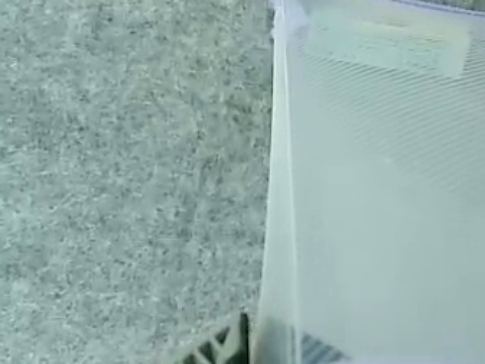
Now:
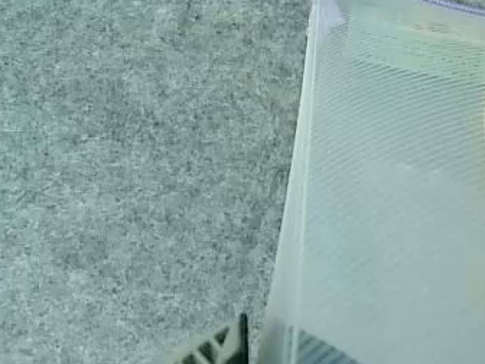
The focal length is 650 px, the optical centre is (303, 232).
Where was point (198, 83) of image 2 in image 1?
[117, 84]
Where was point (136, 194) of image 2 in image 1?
[68, 199]
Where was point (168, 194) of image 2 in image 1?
[99, 196]
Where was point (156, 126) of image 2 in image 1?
[81, 131]
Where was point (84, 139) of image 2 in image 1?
[11, 150]
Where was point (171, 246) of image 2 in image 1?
[108, 247]
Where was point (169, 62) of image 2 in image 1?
[87, 67]
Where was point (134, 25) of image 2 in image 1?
[48, 33]
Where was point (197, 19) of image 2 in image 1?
[109, 21]
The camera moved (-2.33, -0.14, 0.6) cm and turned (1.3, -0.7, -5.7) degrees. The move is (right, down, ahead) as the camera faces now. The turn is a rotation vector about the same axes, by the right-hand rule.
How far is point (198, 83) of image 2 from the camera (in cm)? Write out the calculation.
Same point in image 1: (117, 84)
Lens distortion: small
Without the rotation = (117, 84) rotated by (-1.3, 0.7, 5.7) degrees = (141, 83)
Shift in x = 141 - 198 = -57 px
Pixels from centre = 141 - 303 = -162 px
Depth = (focal length * move right - pixels from centre * move ahead) / shift = (650 * (-2.33) - (-162) * 0.6) / (-57) = (-1514.5 - (-97.2)) / (-57) = -1417.3 / (-57) = 24.9 cm
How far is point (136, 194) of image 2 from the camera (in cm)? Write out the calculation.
Same point in image 1: (68, 199)
Lens distortion: small
Without the rotation = (68, 199) rotated by (-1.3, 0.7, 5.7) degrees = (81, 191)
Shift in x = 81 - 136 = -55 px
Pixels from centre = 81 - 303 = -222 px
Depth = (focal length * move right - pixels from centre * move ahead) / shift = (650 * (-2.33) - (-222) * 0.6) / (-55) = (-1514.5 - (-133.2)) / (-55) = -1381.3 / (-55) = 25.1 cm
